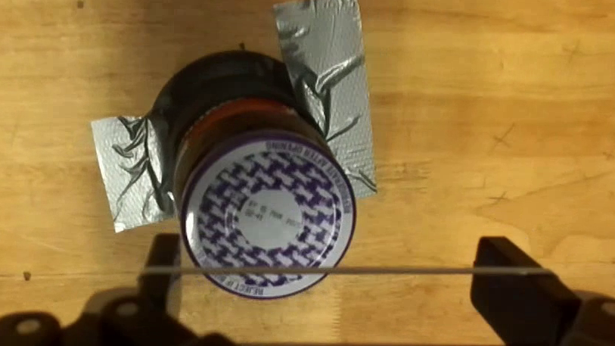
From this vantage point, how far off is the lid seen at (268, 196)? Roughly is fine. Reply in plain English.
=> Measured from the camera, the lid seen at (268, 196) is 8 in away.
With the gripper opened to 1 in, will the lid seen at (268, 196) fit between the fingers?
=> No
